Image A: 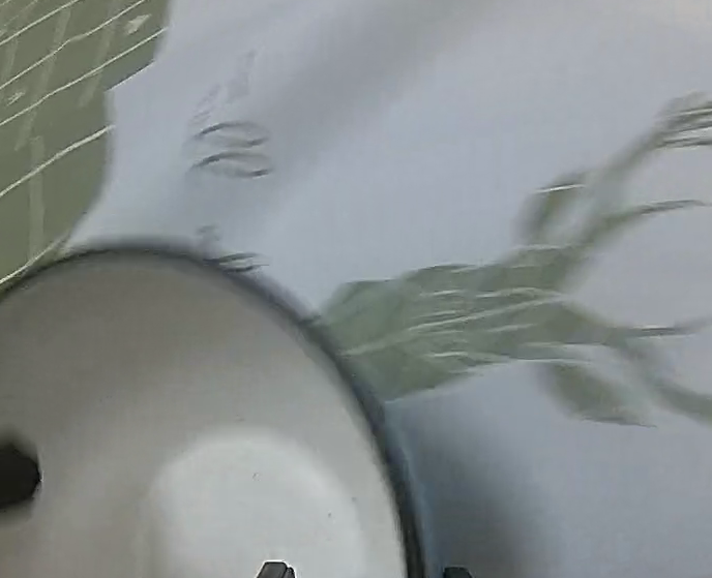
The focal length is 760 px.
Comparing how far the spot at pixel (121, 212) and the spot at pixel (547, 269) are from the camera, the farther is the spot at pixel (121, 212).
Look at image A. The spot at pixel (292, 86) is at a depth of 27.0 cm.
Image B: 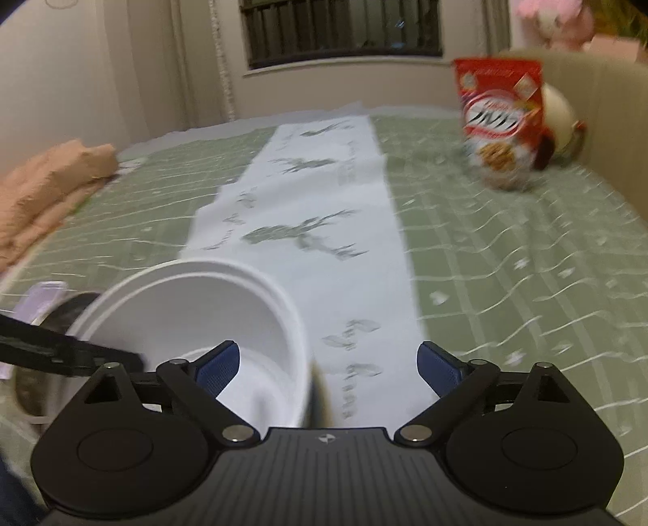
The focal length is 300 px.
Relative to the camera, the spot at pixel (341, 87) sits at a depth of 184.3 cm.
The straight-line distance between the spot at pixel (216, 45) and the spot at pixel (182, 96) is 48.8 cm.
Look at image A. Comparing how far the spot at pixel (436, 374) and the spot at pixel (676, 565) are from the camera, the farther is the spot at pixel (436, 374).
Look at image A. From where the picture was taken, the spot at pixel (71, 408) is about 15.3 cm away.
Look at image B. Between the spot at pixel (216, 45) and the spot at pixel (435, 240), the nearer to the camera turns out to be the spot at pixel (435, 240).
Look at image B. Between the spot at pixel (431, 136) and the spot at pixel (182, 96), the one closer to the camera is the spot at pixel (431, 136).
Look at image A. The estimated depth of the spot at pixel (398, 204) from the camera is 24.3 cm.
